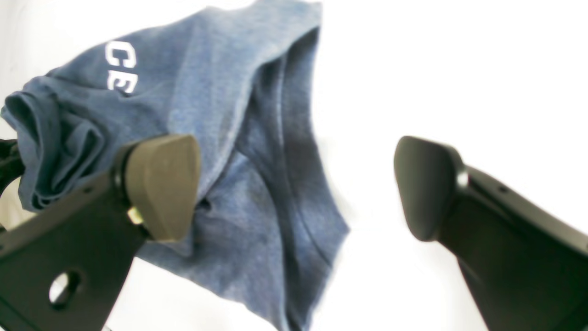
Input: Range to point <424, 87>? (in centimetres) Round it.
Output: Roughly 11 centimetres
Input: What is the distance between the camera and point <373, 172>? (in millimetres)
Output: Roughly 123 millimetres
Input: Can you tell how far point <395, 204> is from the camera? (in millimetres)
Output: Roughly 119 millimetres
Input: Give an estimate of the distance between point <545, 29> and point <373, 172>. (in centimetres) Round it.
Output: Roughly 8 centimetres
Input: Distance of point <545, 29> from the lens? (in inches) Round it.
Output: Roughly 4 inches
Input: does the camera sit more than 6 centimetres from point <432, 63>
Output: Yes
